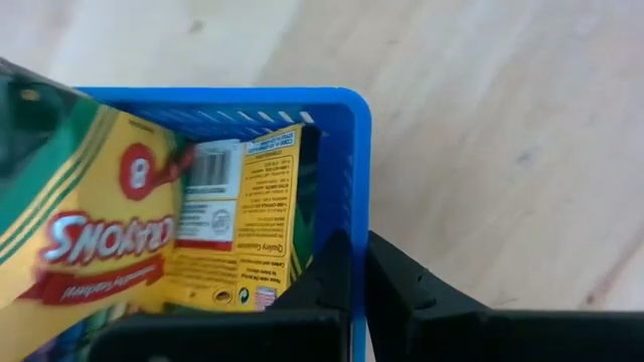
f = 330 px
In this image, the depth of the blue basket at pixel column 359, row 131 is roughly 0.090 m.
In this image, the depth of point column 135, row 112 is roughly 0.102 m.
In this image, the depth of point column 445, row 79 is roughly 0.146 m.
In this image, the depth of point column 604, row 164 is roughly 0.147 m.
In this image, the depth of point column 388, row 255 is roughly 0.083 m.
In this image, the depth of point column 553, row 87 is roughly 0.144 m.
